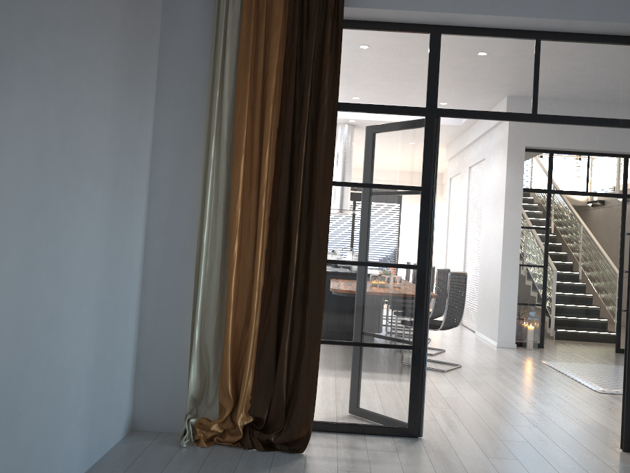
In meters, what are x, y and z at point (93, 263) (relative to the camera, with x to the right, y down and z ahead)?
(-1.09, 0.13, 3.02)

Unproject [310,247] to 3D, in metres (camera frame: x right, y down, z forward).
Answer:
(-0.02, 0.06, 3.63)

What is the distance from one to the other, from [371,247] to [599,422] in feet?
7.57

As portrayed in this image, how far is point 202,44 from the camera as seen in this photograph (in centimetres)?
383

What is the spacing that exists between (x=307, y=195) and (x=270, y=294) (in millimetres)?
638

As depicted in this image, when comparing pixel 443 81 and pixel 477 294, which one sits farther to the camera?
pixel 477 294

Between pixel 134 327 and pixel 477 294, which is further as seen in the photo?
pixel 477 294

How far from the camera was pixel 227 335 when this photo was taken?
362cm

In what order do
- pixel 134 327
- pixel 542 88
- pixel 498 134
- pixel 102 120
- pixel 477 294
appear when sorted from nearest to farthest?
pixel 102 120, pixel 134 327, pixel 542 88, pixel 498 134, pixel 477 294

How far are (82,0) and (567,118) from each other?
298 centimetres

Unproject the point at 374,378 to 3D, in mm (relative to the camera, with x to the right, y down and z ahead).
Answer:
(390, 919, 3982)

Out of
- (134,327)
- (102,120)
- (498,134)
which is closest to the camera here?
(102,120)

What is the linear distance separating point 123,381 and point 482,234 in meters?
6.79

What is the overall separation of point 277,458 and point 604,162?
22.2 ft

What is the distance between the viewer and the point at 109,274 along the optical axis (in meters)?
3.25

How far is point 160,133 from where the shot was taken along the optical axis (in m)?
3.82

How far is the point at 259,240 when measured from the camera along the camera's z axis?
3.65 m

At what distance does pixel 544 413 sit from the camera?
4.78 meters

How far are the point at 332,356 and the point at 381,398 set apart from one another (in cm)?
41

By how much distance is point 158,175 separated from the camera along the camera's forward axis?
3820 mm

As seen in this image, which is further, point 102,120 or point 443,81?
point 443,81

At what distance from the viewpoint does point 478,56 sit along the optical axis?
13.1 ft

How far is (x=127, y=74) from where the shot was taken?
3298 millimetres
